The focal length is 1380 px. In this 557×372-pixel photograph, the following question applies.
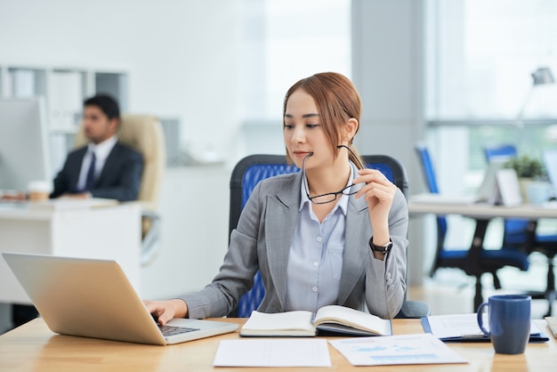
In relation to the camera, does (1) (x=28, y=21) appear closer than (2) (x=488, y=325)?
No

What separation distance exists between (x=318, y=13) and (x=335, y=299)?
24.9 feet

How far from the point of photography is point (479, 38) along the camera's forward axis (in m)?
9.31

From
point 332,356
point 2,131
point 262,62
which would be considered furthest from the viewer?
point 262,62

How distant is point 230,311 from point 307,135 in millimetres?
471

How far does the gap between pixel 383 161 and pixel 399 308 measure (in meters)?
0.75

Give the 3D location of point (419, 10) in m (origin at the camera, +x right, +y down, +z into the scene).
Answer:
(0.97, -1.21, 9.47)

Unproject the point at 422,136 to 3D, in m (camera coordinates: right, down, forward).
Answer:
(1.00, -0.35, 9.62)

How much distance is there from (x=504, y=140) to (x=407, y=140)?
2.30 feet

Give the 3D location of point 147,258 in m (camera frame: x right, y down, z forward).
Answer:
(-0.70, 0.39, 7.34)

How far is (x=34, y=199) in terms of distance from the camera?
19.6ft

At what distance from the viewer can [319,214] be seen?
3.36 metres

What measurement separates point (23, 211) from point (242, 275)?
2865mm

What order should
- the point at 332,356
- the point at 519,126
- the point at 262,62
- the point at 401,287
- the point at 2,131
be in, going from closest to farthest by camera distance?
the point at 332,356
the point at 401,287
the point at 2,131
the point at 519,126
the point at 262,62

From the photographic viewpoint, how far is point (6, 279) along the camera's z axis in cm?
604

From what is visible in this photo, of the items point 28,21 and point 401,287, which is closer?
point 401,287

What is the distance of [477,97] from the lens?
30.8ft

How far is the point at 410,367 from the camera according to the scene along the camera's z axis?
2.39m

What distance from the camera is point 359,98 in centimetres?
337

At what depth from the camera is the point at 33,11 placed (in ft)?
27.8

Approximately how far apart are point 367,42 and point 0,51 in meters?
2.82

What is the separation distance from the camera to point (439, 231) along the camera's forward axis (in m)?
7.21
